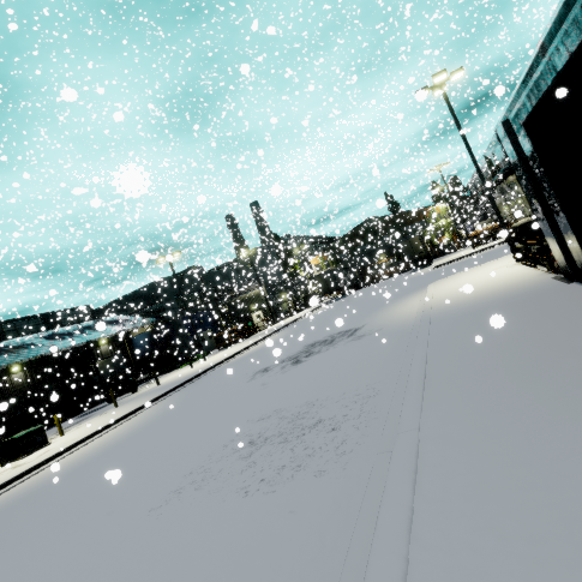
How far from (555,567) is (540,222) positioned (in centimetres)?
1074

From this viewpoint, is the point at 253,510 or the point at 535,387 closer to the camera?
the point at 535,387

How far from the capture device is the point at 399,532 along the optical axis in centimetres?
373

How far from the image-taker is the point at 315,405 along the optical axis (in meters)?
9.78

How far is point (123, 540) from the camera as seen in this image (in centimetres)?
672

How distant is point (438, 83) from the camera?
60.4ft

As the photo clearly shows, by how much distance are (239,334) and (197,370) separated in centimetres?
1643

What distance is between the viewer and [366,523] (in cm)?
440

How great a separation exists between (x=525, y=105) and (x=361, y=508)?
9.42 meters

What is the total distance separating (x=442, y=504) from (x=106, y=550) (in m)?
5.58

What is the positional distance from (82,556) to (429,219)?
6126cm

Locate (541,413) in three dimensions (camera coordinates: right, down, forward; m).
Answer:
(3.02, 1.45, 4.73)

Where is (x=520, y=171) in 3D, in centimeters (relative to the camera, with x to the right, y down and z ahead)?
(668, -352, 1079)

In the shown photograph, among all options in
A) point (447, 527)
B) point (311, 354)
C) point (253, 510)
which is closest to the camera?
point (447, 527)

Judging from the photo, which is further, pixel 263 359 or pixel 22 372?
pixel 22 372

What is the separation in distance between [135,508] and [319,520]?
4652 millimetres

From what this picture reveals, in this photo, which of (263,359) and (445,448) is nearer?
(445,448)

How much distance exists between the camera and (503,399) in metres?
5.49

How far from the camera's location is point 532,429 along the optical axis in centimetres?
451

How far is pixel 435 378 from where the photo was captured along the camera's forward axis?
740cm

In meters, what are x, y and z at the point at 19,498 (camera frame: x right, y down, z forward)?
(-8.32, 6.29, 12.57)

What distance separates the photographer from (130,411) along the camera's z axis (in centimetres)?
2053

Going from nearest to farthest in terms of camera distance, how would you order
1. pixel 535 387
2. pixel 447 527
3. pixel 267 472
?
pixel 447 527 < pixel 535 387 < pixel 267 472
